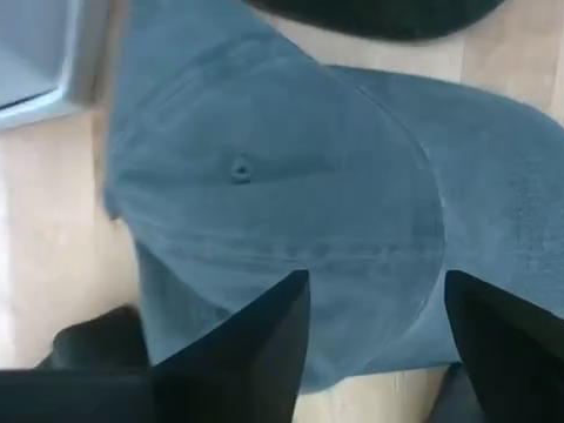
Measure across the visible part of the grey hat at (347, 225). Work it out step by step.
True size ≈ 13.5 cm
Opposite edges: (316, 389), (377, 72)
Size in the image = √((377 − 316)² + (389 − 72)²) = 323 px
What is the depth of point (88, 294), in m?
0.21
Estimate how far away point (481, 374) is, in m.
0.09
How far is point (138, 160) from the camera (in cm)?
12.6
